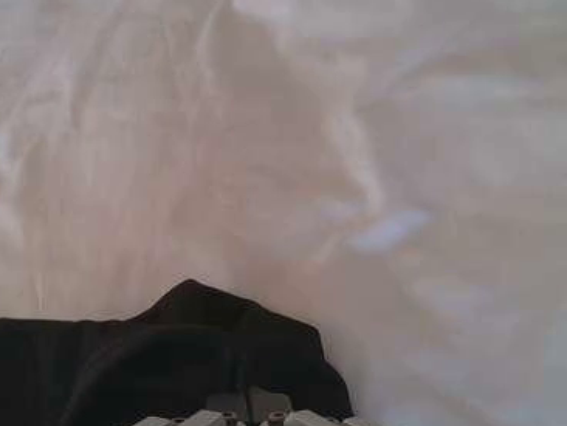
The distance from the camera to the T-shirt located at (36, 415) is 0.282 meters.
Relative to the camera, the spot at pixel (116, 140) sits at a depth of 0.456 meters.
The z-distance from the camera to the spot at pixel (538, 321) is 0.246 meters.
